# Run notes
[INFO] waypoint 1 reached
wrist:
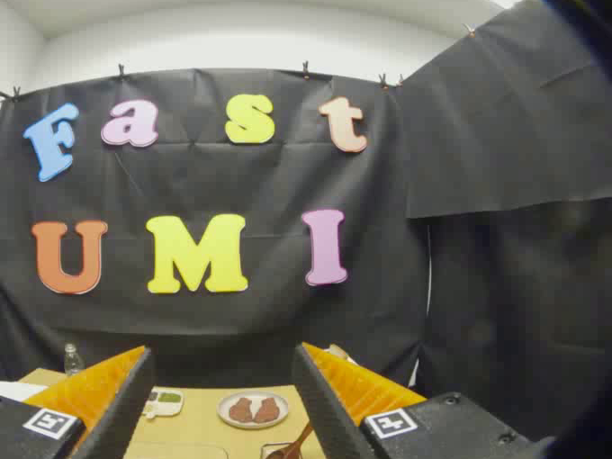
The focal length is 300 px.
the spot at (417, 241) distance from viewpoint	47 inches.
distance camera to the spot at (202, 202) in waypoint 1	39 inches.
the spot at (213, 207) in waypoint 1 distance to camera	39 inches.
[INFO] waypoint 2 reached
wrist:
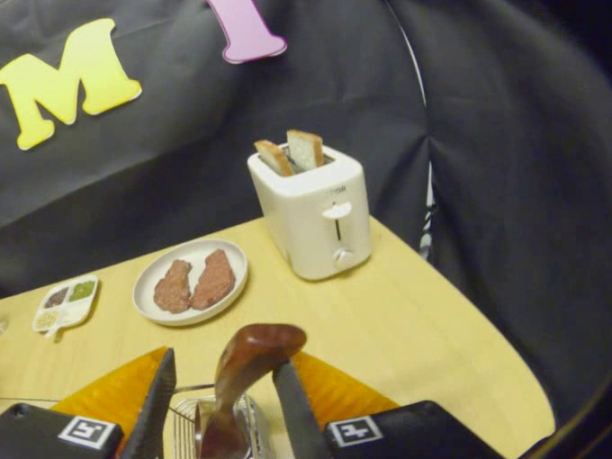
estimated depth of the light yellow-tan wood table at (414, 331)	12 inches.
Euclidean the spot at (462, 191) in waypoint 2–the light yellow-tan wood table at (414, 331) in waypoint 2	25 inches.
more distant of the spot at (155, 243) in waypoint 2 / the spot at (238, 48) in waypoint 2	The spot at (155, 243) in waypoint 2.
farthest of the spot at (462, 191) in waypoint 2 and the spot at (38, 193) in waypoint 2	The spot at (462, 191) in waypoint 2.
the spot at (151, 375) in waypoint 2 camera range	4 inches.
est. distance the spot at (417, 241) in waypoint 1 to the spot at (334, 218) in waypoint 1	16 inches.
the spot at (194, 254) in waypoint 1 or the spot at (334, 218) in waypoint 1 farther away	The spot at (334, 218) in waypoint 1.
